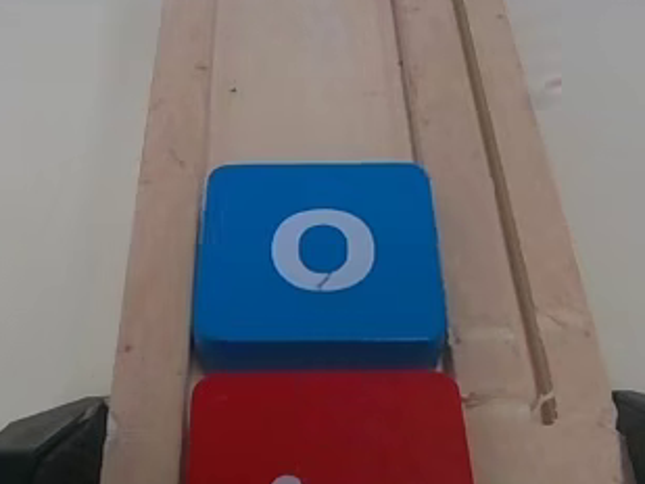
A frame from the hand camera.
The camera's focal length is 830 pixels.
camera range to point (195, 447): 3.4 inches
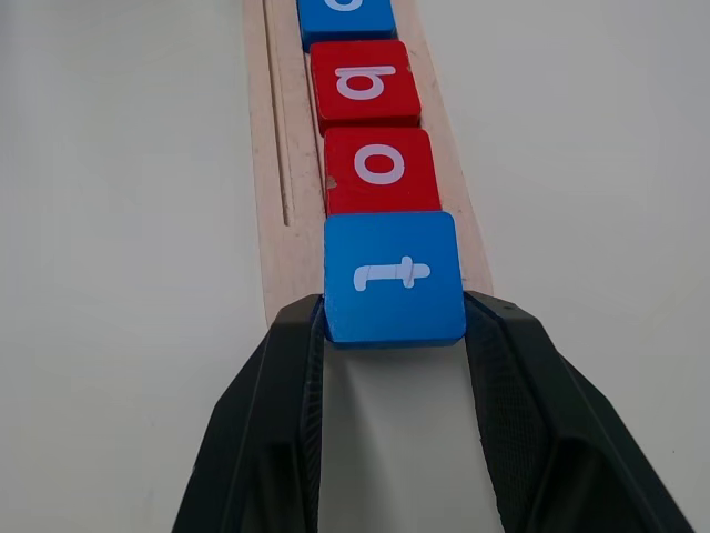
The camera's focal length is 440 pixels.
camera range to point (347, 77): 5.3 inches
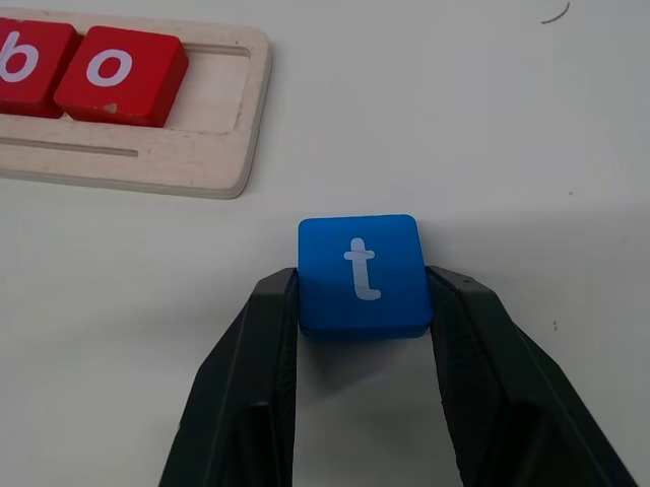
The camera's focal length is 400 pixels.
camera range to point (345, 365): 4.3 inches
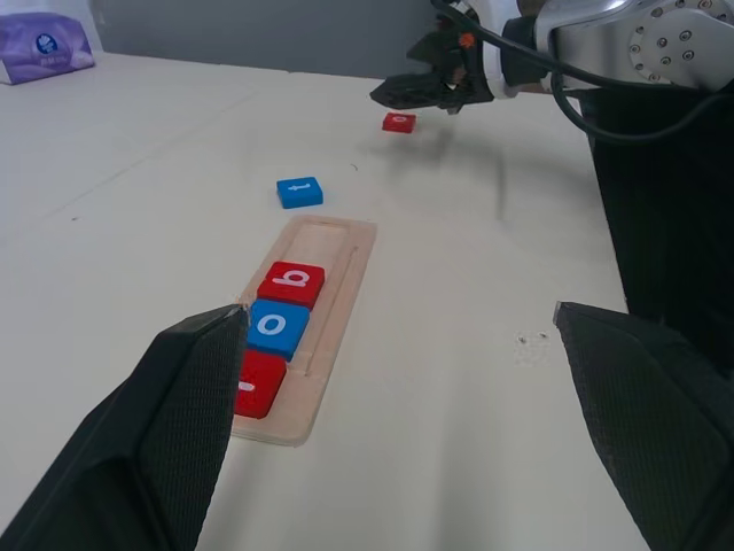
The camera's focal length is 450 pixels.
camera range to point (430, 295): 10.3 inches
